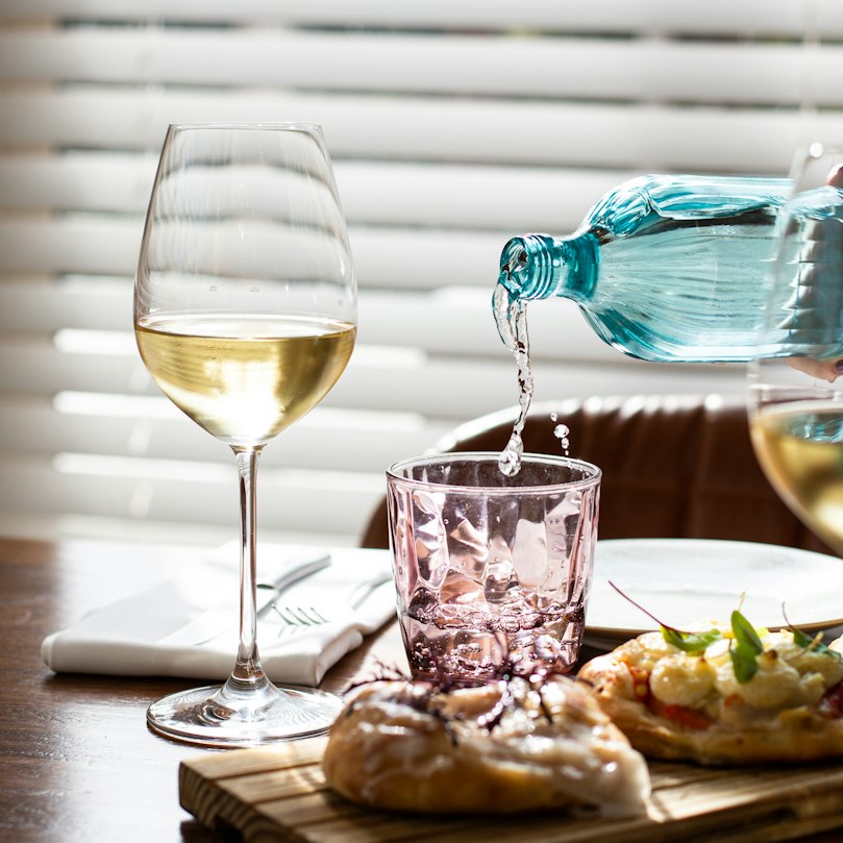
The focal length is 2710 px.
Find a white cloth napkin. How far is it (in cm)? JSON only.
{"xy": [213, 617], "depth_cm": 111.2}
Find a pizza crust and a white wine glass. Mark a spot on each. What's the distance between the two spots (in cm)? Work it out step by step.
Pizza crust: at (481, 751), depth ≈ 85.7 cm
White wine glass: at (243, 354), depth ≈ 98.1 cm
Offset across the image ≈ 15.4 cm
Depth offset = 98.1 - 85.7 = 12.4 cm
Total distance = sqrt(offset across the image^2 + depth offset^2) = sqrt(15.4^2 + 12.4^2) = 19.8 cm
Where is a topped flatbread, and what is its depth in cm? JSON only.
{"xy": [733, 695], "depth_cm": 91.6}
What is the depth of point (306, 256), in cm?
98.9
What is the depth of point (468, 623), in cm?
98.5
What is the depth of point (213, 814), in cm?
87.4
